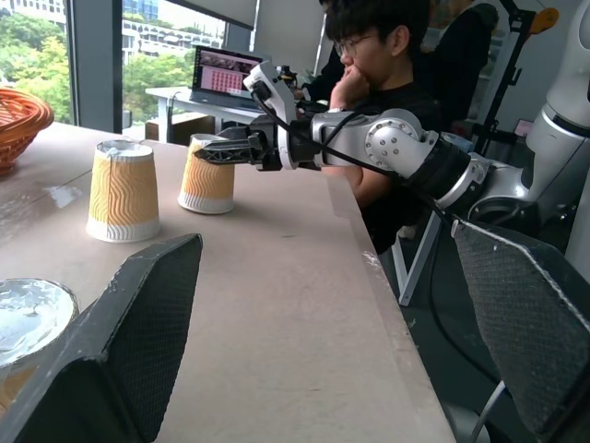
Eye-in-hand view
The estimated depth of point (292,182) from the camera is 622 mm.
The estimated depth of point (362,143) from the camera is 400 mm.
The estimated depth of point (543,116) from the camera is 326 mm.
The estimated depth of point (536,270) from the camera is 68 mm.
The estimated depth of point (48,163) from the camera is 478 mm.
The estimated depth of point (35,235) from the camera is 335 mm.
